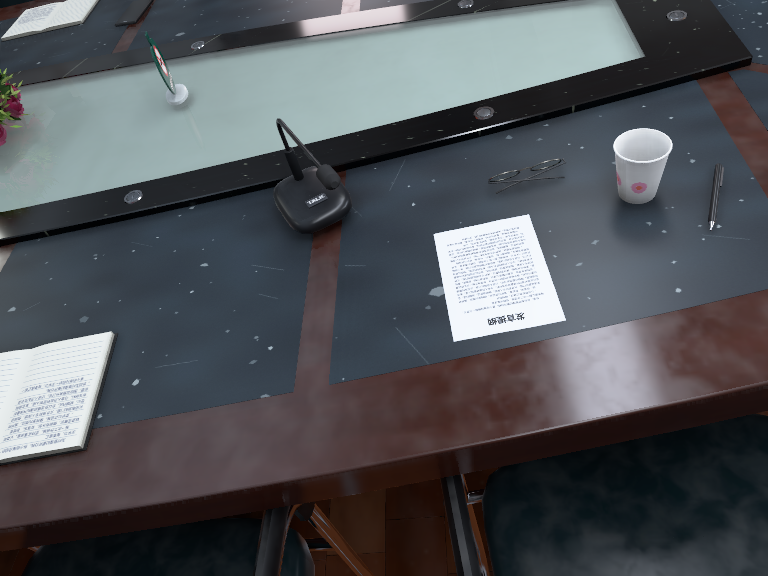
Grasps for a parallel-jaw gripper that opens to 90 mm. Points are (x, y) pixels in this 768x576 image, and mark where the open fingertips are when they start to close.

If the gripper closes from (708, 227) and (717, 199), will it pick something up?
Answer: No

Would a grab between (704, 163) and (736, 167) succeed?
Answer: No

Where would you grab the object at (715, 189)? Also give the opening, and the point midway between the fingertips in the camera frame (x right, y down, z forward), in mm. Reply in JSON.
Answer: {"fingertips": [[701, 197], [727, 199]], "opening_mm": 34, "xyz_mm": [472, -128, 884]}

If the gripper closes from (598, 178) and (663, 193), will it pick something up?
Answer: No

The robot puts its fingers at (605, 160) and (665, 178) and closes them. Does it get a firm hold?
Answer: Yes

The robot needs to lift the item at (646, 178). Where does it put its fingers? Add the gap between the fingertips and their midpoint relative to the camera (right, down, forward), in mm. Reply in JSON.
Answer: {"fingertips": [[607, 161], [674, 163]], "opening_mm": 90, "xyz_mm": [367, -180, 884]}

